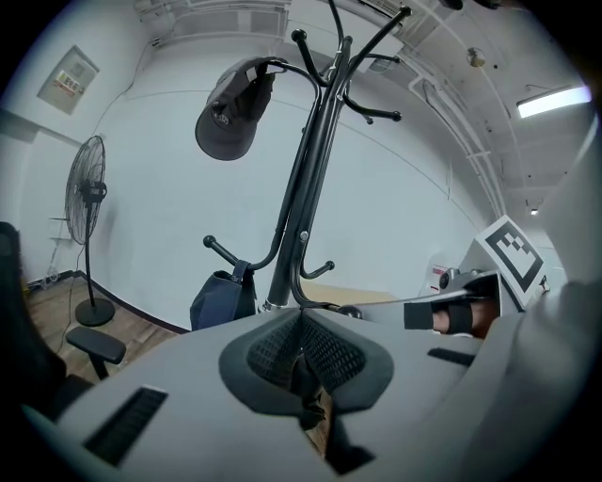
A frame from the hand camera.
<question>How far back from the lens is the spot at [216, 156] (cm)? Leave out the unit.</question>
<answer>22.0</answer>
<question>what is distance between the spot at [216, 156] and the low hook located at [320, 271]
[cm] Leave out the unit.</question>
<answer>30.2</answer>
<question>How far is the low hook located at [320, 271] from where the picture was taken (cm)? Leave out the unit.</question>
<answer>28.7</answer>
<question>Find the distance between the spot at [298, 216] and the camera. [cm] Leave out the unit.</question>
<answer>19.2</answer>
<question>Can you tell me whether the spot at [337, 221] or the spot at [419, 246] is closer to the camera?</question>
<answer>spot at [337, 221]</answer>
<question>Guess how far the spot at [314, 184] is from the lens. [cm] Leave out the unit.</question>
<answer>19.6</answer>
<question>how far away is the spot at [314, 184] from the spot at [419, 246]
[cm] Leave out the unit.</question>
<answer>179.9</answer>
